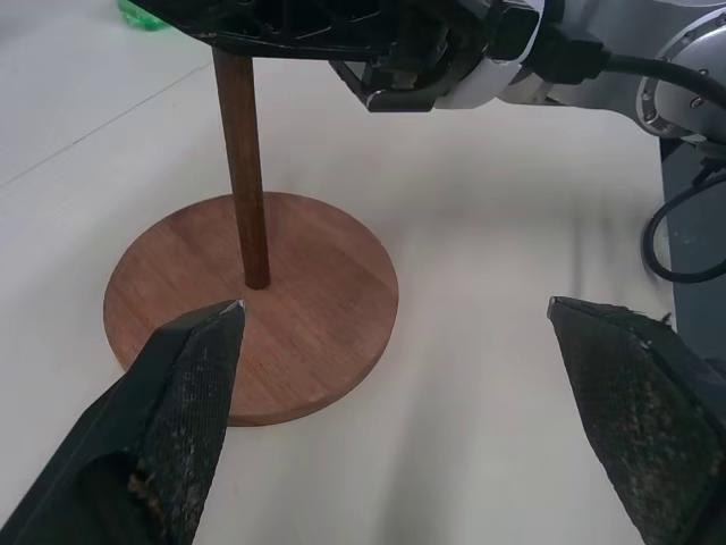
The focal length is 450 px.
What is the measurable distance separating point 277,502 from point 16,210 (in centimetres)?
23.5

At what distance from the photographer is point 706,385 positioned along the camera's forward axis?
6.1cm

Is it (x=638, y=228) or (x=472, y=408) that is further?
(x=638, y=228)

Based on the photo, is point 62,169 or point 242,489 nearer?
point 242,489

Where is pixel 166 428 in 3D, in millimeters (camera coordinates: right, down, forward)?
(-28, 22, 62)

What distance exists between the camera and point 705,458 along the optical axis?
5.9cm

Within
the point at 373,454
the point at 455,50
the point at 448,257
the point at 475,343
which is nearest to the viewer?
the point at 455,50

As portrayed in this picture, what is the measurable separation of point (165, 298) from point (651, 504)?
0.656ft

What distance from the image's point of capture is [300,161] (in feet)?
1.015

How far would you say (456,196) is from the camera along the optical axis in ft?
0.976

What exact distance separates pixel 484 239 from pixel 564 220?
62 mm

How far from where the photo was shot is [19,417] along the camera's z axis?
0.185 m

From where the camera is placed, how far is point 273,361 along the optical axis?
0.634 feet

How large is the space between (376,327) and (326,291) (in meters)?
0.032

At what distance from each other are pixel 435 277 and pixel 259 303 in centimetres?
9.6

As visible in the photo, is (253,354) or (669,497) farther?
(253,354)

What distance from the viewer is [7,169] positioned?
11.35 inches

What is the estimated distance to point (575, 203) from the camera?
30.4cm

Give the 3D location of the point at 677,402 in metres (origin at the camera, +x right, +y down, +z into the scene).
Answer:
(0.044, 0.018, 0.062)

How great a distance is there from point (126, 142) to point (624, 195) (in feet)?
1.169

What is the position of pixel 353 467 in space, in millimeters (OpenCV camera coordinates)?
(-4, 77, 178)

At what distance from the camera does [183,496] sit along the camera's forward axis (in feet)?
0.218

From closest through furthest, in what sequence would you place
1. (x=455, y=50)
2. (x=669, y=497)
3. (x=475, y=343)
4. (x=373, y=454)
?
1. (x=669, y=497)
2. (x=455, y=50)
3. (x=373, y=454)
4. (x=475, y=343)
